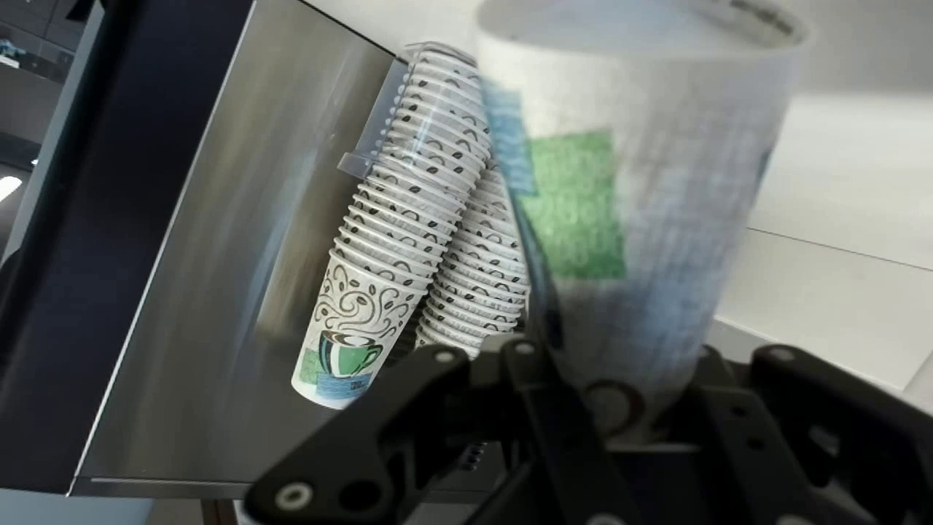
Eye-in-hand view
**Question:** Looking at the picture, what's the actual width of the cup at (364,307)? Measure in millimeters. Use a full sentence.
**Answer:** The cup at (364,307) is approximately 66 millimeters in width.

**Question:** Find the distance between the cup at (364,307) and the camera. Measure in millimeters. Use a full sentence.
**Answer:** The cup at (364,307) appears at a camera distance of 411 millimeters.

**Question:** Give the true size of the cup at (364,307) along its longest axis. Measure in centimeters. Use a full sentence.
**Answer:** The estimated length of the cup at (364,307) is 11.3 centimeters.

